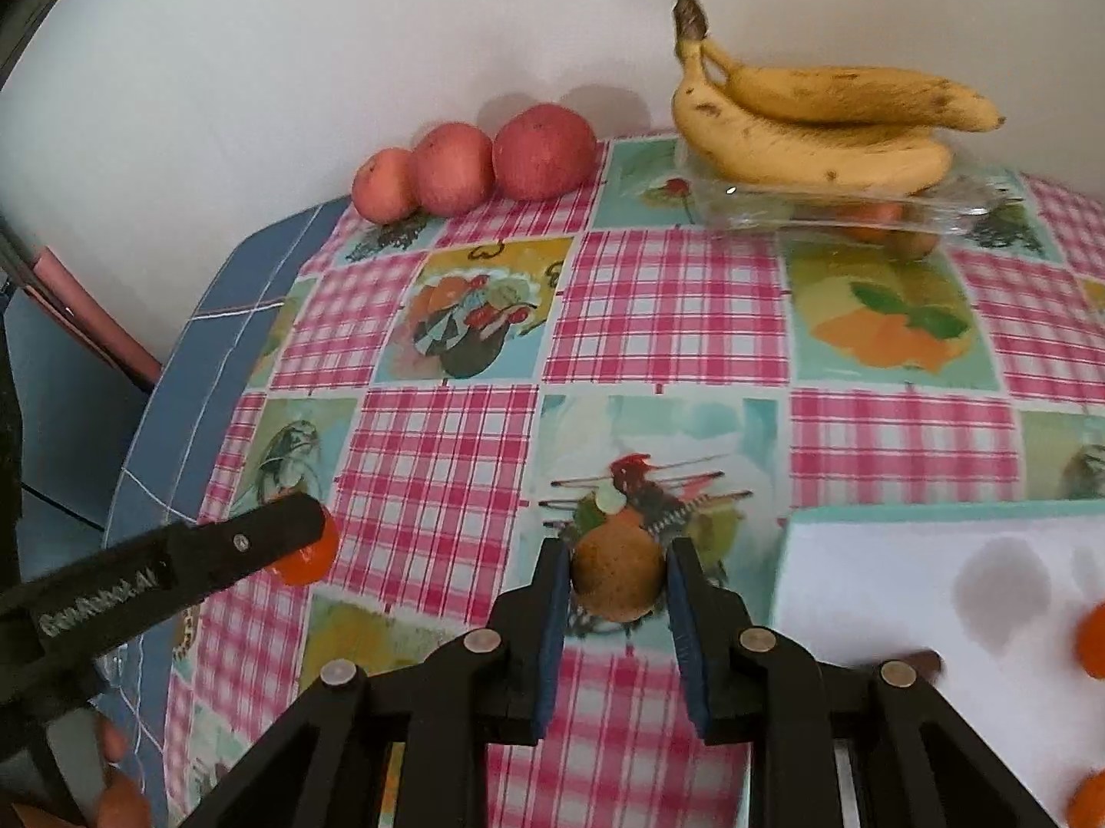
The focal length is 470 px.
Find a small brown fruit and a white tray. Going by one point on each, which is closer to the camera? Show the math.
Small brown fruit: pixel (619, 574), depth ≈ 11.1 cm
White tray: pixel (884, 580), depth ≈ 16.2 cm
Compare the depths: 11.1 < 16.2
Closer: small brown fruit
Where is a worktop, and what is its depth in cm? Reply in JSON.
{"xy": [676, 304], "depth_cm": 24.1}
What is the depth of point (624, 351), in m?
0.23
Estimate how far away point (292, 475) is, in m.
0.26
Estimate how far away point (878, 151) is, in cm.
18.6
